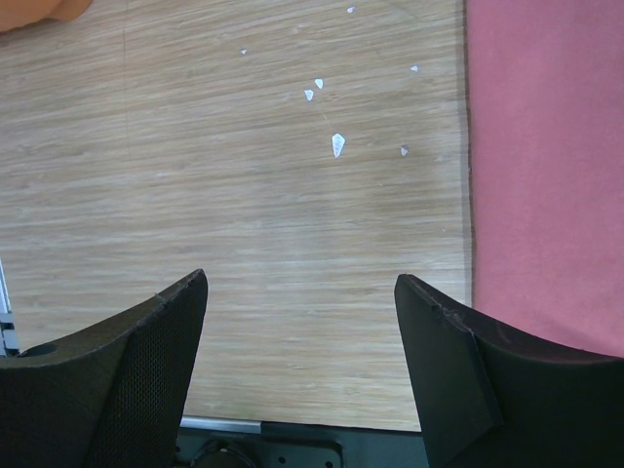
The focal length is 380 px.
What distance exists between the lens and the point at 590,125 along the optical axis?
0.23m

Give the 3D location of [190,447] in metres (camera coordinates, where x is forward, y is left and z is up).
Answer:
(0.341, 0.110, -0.190)

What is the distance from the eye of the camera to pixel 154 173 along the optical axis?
315 millimetres

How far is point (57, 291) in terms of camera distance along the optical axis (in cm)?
36.1

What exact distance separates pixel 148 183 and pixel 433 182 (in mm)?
227

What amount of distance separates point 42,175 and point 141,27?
16.3 cm

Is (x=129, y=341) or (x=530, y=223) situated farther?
(x=530, y=223)

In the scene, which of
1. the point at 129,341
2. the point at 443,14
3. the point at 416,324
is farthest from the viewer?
the point at 443,14

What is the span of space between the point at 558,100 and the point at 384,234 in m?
0.14

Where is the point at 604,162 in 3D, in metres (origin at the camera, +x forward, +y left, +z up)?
(0.233, -0.179, 0.045)

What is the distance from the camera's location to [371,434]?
0.30m

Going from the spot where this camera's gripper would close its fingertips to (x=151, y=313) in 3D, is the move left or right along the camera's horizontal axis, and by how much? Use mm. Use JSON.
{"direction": "left", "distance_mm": 39}

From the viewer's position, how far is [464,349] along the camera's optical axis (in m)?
0.09

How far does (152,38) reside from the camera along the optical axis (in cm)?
29.6

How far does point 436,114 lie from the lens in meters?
0.26

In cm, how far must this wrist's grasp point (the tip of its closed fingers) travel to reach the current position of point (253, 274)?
16.5

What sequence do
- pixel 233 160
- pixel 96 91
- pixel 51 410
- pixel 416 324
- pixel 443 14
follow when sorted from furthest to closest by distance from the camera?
1. pixel 96 91
2. pixel 233 160
3. pixel 443 14
4. pixel 416 324
5. pixel 51 410

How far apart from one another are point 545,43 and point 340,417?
30.0 cm

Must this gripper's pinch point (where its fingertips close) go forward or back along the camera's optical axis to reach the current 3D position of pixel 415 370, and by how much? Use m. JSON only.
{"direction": "back", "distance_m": 0.024}

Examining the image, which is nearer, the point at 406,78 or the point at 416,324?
the point at 416,324

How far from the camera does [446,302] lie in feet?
0.36

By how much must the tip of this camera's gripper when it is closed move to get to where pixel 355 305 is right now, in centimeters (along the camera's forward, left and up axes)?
(14.1, -3.5, -3.4)

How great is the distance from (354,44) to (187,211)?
0.18 meters

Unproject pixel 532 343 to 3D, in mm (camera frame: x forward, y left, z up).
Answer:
(80, -47, -23)

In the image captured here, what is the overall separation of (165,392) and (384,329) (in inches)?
8.18

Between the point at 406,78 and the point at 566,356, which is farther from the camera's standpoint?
the point at 406,78

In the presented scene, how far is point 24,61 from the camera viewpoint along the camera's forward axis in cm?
32.9
